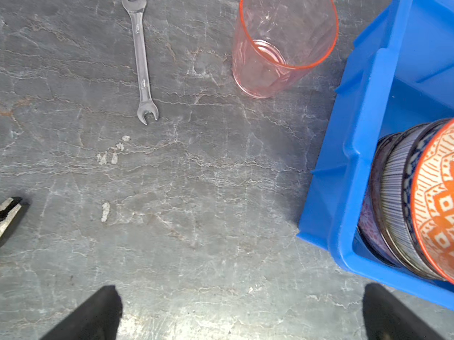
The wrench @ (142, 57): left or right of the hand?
Left

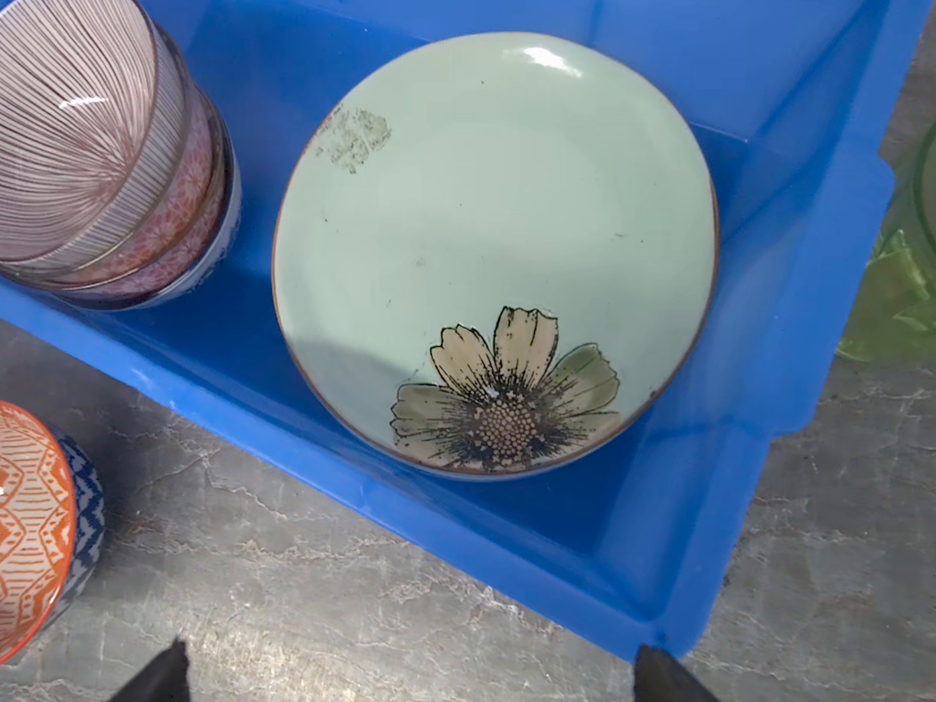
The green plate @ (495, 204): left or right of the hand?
Right

